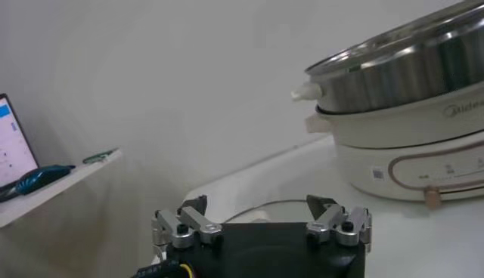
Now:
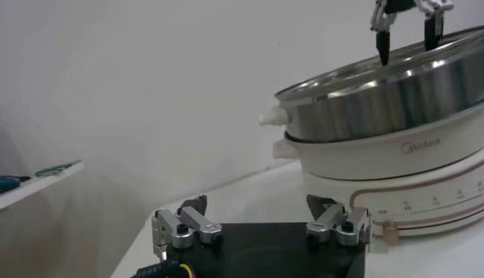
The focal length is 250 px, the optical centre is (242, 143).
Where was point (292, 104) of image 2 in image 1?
[324, 78]
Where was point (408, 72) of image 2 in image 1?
[449, 34]
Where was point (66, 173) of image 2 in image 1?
[109, 159]
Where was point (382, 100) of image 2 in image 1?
[420, 65]
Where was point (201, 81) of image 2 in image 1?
[226, 64]
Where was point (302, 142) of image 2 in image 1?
[335, 114]
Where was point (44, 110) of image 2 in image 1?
[81, 104]
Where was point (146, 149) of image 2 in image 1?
[177, 135]
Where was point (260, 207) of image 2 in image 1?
[293, 183]
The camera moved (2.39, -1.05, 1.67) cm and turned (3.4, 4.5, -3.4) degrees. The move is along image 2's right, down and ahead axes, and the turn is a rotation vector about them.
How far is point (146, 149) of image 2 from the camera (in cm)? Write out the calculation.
Match in image 1: (177, 135)
Lens distortion: small
Without the rotation = (177, 135) rotated by (-3.4, -4.5, 3.4) degrees = (156, 145)
Disparity in x = 156 − 146 = 10 px
Pixels from centre = 156 − 242 = -86 px
Depth = (focal length × move right − pixels from centre × move ahead) ÷ disparity = (250 × 2.39 − (-86) × 1.67) ÷ 10 = (597.5 − (-143.62)) ÷ 10 = 741.12 ÷ 10 = 74.1 cm
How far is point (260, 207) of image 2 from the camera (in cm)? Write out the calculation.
Match in image 1: (293, 183)
Lens distortion: small
Without the rotation = (293, 183) rotated by (-3.4, -4.5, 3.4) degrees = (270, 200)
Disparity in x = 270 − 260 = 10 px
Pixels from centre = 270 − 242 = 28 px
Depth = (focal length × move right − pixels from centre × move ahead) ÷ disparity = (250 × 2.39 − 28 × 1.67) ÷ 10 = (597.5 − 46.76) ÷ 10 = 550.74 ÷ 10 = 55.1 cm
